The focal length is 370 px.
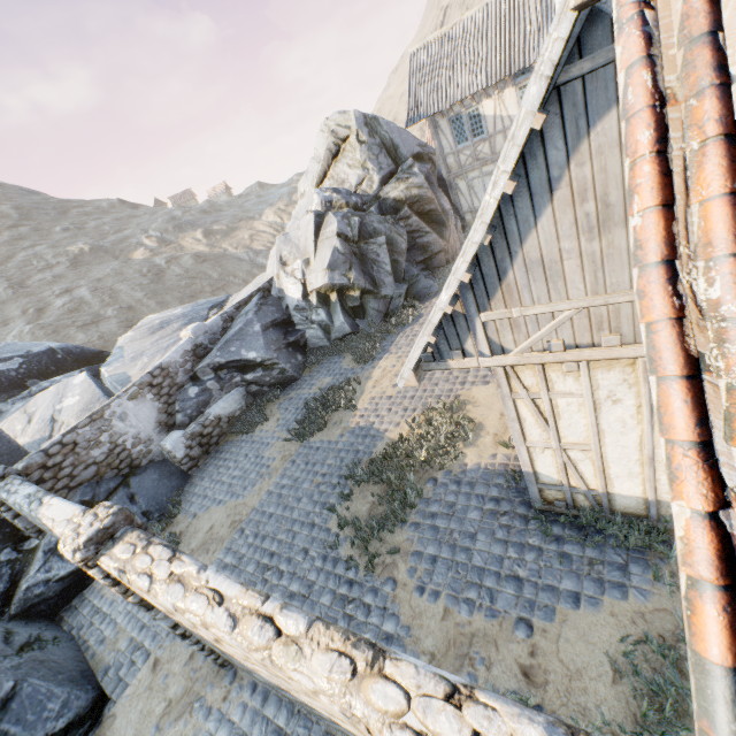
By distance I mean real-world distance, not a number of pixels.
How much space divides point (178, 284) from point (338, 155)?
36.9m

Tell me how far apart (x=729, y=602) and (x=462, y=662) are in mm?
4621

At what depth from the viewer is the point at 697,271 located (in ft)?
4.37

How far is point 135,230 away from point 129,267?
22415 mm

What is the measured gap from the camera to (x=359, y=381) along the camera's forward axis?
1130 centimetres

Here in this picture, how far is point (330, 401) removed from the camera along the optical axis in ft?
35.6

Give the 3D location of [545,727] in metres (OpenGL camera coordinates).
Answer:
(0.86, -1.75, -1.79)

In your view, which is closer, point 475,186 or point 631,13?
point 631,13

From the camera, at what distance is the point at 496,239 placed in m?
3.47

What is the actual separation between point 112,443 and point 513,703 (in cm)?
1132

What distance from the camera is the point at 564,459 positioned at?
499 centimetres

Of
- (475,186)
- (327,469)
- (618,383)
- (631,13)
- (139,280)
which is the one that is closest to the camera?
(631,13)

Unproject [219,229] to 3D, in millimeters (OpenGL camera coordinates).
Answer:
(-25318, 23559, -62562)

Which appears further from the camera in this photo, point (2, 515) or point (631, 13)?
point (2, 515)

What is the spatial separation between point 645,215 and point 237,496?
32.2ft

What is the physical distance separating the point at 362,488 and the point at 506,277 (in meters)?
5.58

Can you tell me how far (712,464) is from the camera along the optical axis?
3.98 ft

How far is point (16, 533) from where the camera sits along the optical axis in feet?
29.3

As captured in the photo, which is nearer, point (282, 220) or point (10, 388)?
point (10, 388)

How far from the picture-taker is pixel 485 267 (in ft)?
12.1

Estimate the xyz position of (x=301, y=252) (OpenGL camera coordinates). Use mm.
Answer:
(-2718, 4750, -15125)

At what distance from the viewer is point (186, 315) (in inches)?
740

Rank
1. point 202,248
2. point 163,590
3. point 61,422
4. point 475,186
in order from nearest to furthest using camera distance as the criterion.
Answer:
point 163,590 < point 61,422 < point 475,186 < point 202,248
